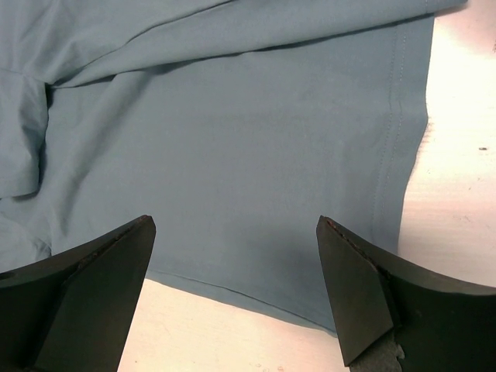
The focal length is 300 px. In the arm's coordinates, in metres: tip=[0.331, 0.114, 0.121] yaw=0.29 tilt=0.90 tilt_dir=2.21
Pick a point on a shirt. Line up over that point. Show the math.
Shirt: at (233, 132)
Spot straight below the gripper: (293, 203)
Gap right in the picture ≈ -0.053 m
Gap up in the picture ≈ 0.060 m
Picture right, in the arm's axes = (cos(yaw), sin(yaw)) = (cos(0.29), sin(0.29)) = (0.958, 0.286)
Picture up, in the arm's axes = (-sin(yaw), cos(yaw)) = (-0.286, 0.958)
Move = gap right × picture right + gap up × picture up = -0.053 × (0.958, 0.286) + 0.060 × (-0.286, 0.958) = (-0.068, 0.042) m
Goal = tip + move = (0.331, 0.114) + (-0.068, 0.042) = (0.263, 0.156) m
Length of the move = √((-0.068)² + 0.042²) = 0.080 m
Lined up to begin with (within 0.02 m)? 0.080 ≥ 0.02, so no
